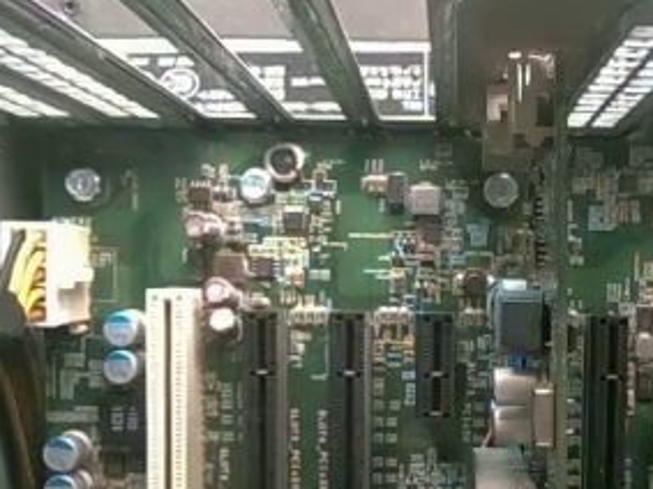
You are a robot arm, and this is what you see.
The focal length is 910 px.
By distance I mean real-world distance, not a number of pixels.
(1) What's the length of the vector from the point at (183,222) to the point at (185,107)?
Solution: 3.1cm.
(2) Quick one: depth of the point at (238,467)?
Solution: 22.3cm.
(3) If you stretched a string from the point at (21,275) straight to the point at (114,107), how long would it be?
Solution: 4.0cm.
(4) What depth would a depth sensor at the camera report for the point at (21,275)?
Solution: 20.2cm.
(5) How far away does the point at (114,107) sit from the point where this was shot?
Solution: 20.5cm.
(6) Is it more than 40cm from the camera to the point at (185,107)?
Solution: No.
(7) In this picture, how far from the camera is the point at (158,305)?
Solution: 21.5cm.
